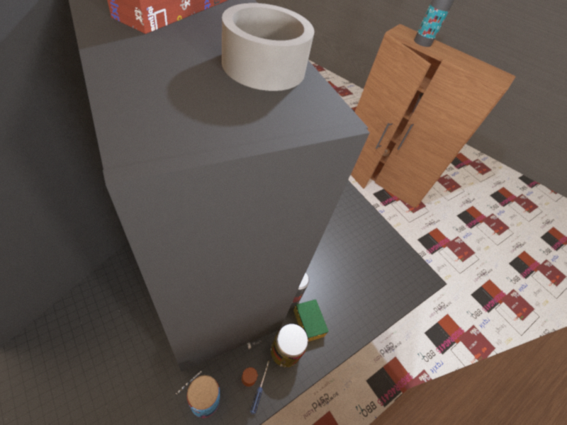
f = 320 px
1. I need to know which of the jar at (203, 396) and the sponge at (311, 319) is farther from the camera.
the sponge
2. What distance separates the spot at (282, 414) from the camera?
123.7 cm
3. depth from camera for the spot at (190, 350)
63.4 cm
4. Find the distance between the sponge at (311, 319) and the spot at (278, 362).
12.7 cm
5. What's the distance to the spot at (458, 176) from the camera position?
229.1 cm
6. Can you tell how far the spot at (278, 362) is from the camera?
74.5 cm
